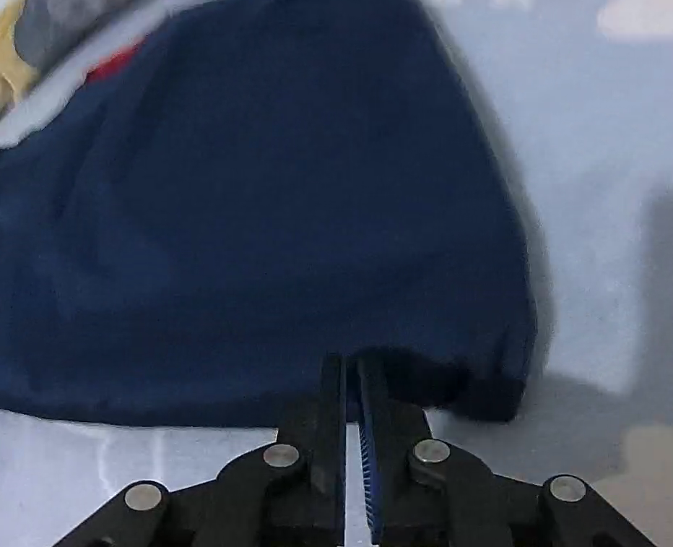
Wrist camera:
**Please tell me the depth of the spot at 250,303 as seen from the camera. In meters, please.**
0.174 m

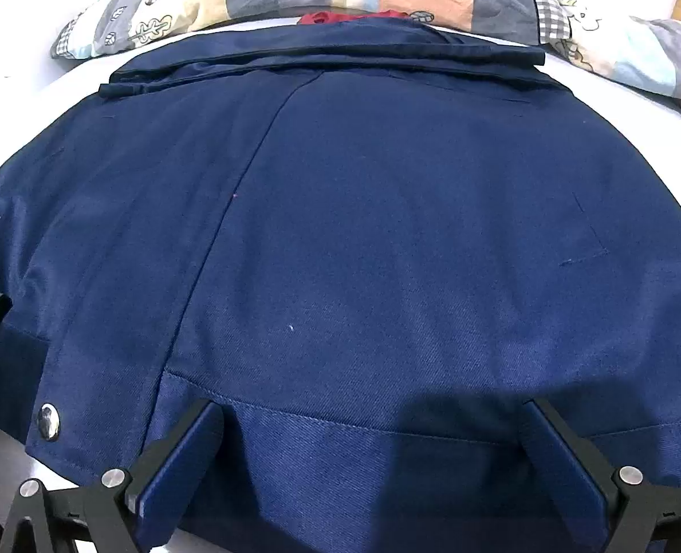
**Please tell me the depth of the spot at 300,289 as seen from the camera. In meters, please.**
0.131 m

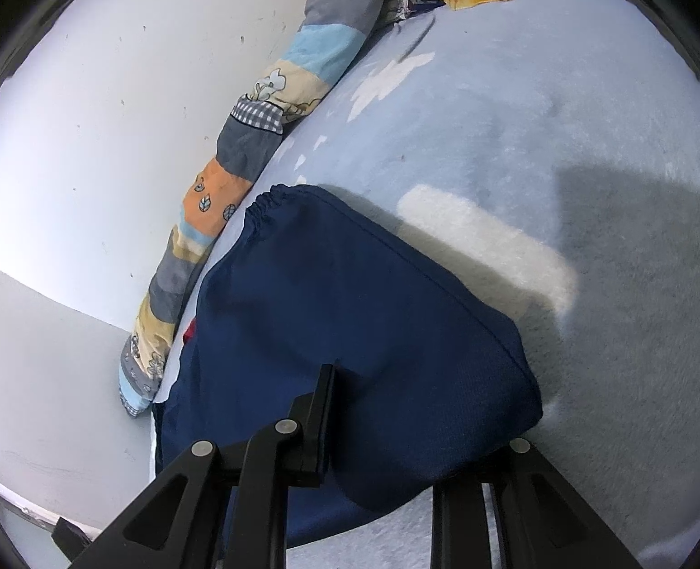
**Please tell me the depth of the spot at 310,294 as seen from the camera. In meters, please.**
0.166 m

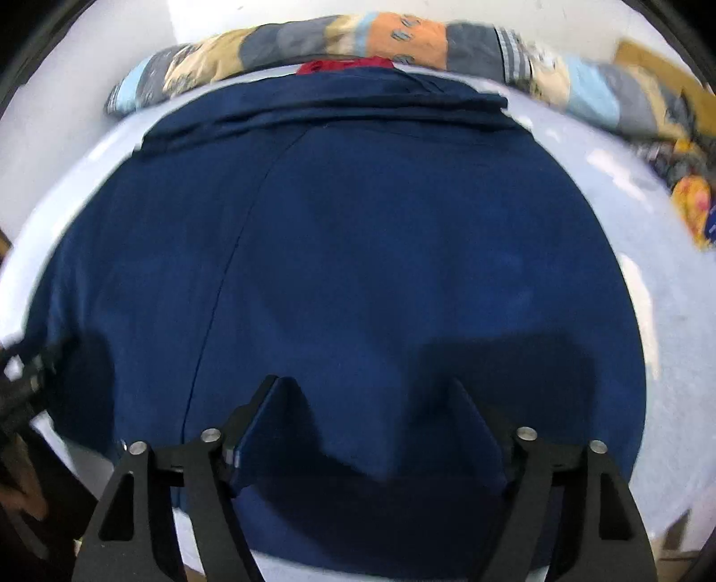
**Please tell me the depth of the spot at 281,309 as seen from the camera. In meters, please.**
0.142 m

